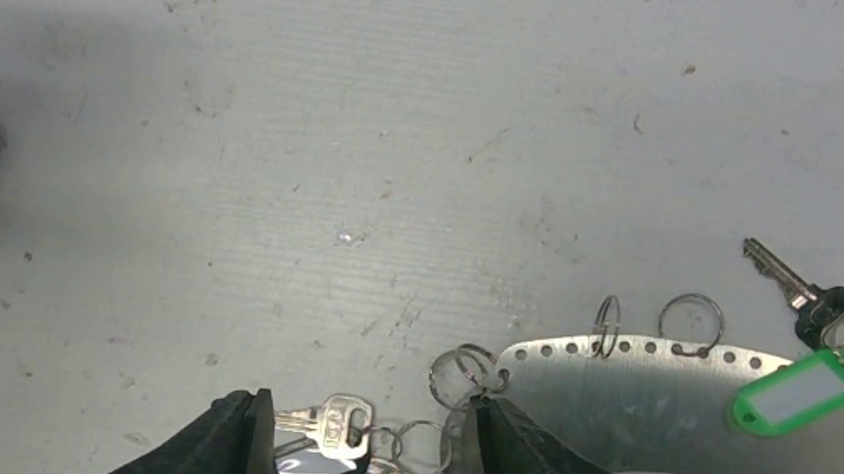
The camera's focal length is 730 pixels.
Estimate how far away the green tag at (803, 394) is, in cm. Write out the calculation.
Physical size ~ 2.1 cm
Edge pixels: (790, 364), (815, 419)
Size in pixels = sqrt((815 - 790)**2 + (419 - 364)**2) = 60 px
Distance = focal length * physical size / size in pixels = 730 * 2.1 / 60 = 25.6 cm
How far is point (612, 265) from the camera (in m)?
0.278
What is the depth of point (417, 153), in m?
0.291
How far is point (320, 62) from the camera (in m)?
0.300
